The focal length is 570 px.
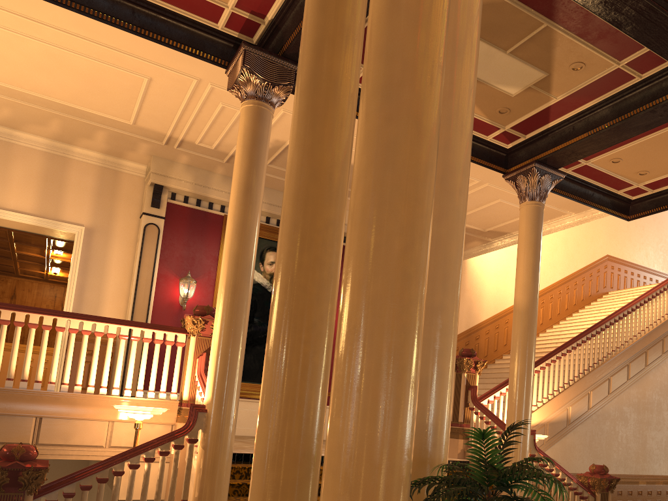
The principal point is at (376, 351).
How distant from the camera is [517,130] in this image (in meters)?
7.94

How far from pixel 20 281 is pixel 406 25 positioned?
14.7m

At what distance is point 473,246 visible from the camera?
13619mm

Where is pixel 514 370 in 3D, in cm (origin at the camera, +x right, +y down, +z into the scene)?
(194, 28, 810)

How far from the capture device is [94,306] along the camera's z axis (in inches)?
390

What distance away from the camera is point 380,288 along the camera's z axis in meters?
2.15

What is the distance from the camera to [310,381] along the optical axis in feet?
9.36

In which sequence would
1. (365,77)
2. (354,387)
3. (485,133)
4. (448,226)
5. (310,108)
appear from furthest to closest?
(485,133), (448,226), (310,108), (365,77), (354,387)

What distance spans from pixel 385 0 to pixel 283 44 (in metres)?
4.35

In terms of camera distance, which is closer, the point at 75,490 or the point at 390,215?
the point at 390,215

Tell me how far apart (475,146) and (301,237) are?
20.2 ft

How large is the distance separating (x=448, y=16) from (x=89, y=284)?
30.1ft

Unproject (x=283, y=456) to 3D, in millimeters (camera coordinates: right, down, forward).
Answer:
(-460, 517, 2784)

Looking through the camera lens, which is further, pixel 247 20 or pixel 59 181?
pixel 59 181

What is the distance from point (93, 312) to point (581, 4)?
8.64 meters

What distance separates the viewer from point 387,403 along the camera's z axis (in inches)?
83.2

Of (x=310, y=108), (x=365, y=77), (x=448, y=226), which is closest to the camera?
(x=365, y=77)

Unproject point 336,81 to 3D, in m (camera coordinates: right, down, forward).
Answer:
(-0.24, -1.44, 3.02)

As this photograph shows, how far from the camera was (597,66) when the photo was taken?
6.40m

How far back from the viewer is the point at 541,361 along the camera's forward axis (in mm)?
10062

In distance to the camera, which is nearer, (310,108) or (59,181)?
(310,108)

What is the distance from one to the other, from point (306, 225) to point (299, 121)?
59 centimetres

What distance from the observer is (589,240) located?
659 inches
